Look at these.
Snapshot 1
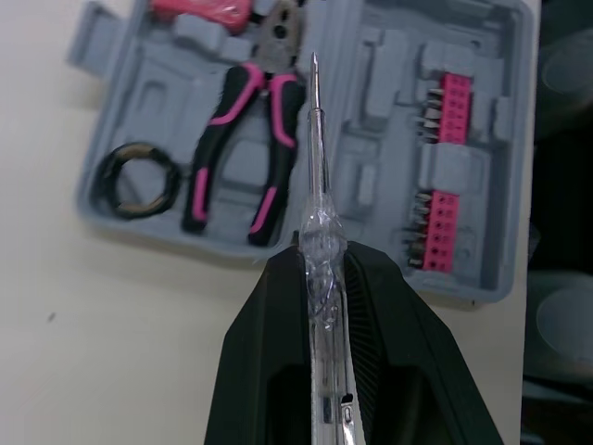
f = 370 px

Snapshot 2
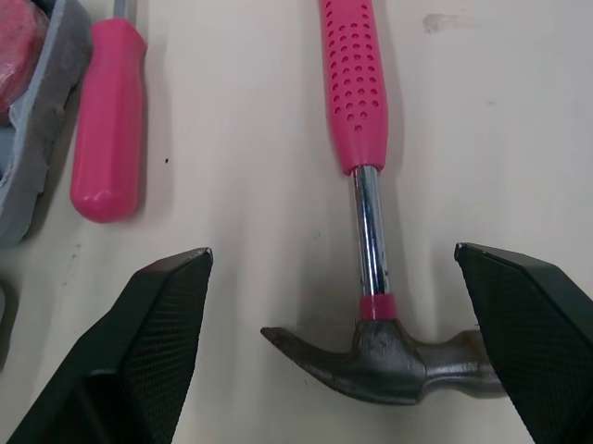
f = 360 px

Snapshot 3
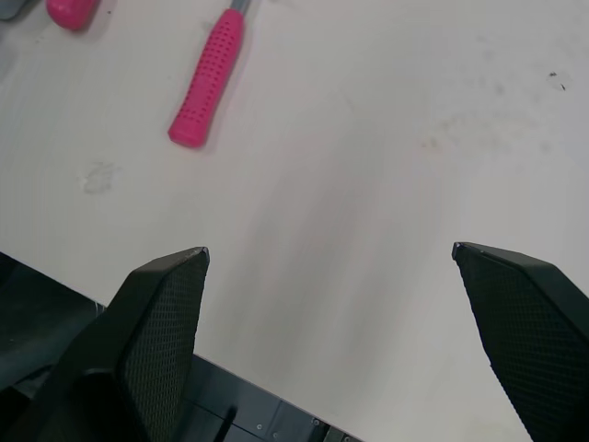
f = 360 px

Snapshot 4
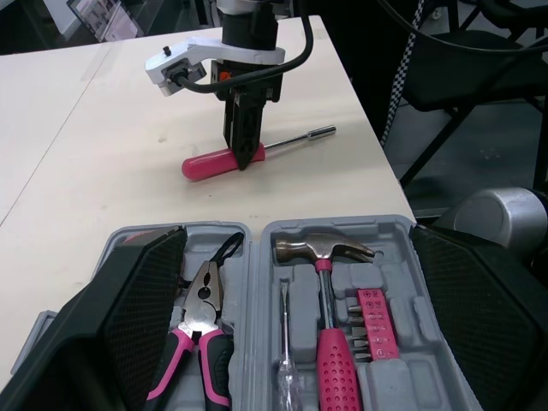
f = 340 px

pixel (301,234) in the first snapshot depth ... 0.103 m
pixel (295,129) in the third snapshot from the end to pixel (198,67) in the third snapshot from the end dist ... 0.055 m
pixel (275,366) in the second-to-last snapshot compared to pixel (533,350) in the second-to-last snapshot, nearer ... pixel (533,350) in the second-to-last snapshot
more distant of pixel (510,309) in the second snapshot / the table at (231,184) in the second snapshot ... the table at (231,184) in the second snapshot
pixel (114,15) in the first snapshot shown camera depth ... 0.226 m
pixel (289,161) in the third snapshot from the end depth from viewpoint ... 0.141 m
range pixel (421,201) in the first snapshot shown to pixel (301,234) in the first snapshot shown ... 0.127 m
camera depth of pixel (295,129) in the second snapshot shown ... 0.144 m
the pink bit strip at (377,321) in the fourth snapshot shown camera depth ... 0.211 m
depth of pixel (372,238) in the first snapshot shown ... 0.203 m
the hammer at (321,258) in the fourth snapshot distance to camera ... 0.247 m
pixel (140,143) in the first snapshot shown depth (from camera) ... 0.203 m
